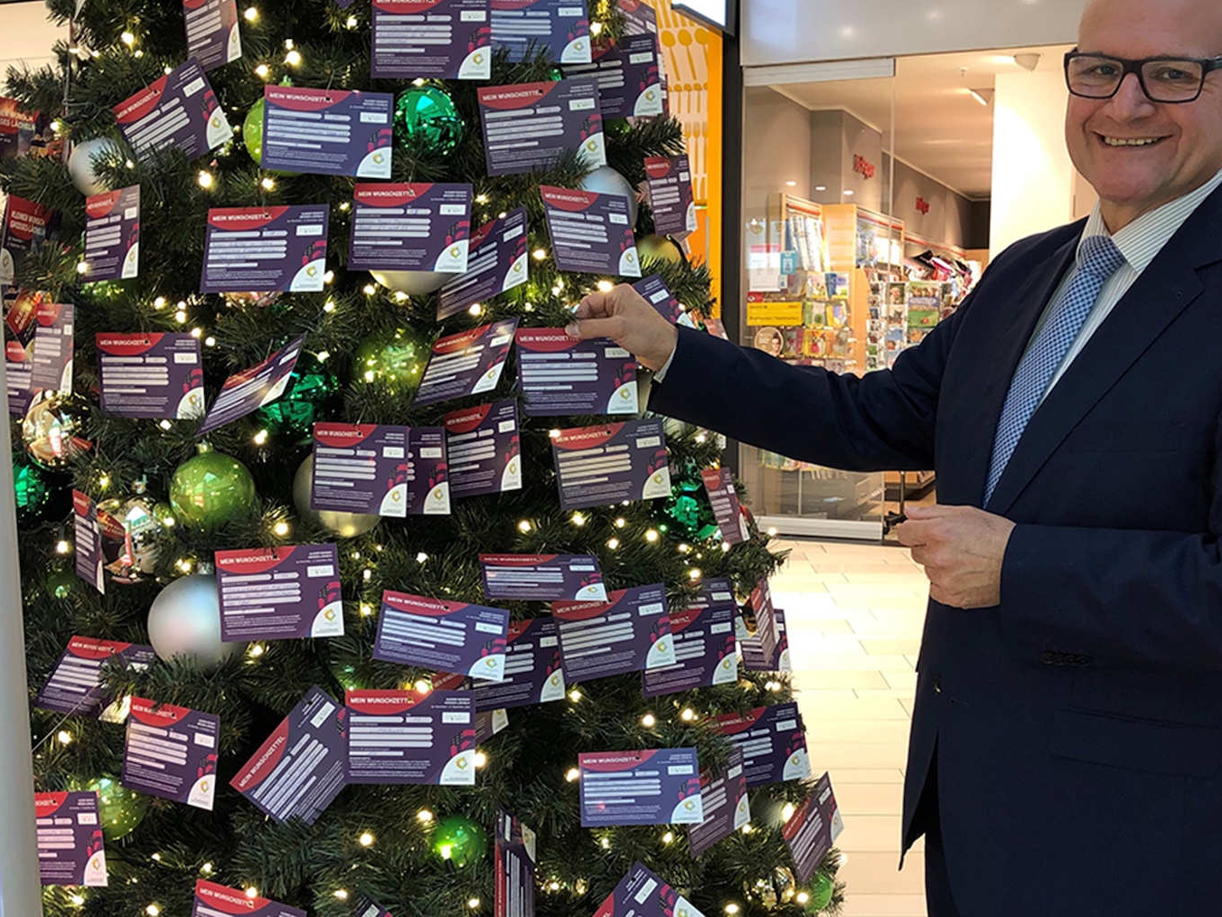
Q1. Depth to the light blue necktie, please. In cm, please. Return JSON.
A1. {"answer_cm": 158}

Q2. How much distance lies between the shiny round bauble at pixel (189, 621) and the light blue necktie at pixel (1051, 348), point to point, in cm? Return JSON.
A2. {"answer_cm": 90}

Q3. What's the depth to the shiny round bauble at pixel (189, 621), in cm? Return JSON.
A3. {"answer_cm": 162}

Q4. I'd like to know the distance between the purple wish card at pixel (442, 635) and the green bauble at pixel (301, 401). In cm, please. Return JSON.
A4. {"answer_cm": 28}

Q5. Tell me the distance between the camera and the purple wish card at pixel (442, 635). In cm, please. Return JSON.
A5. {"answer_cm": 161}

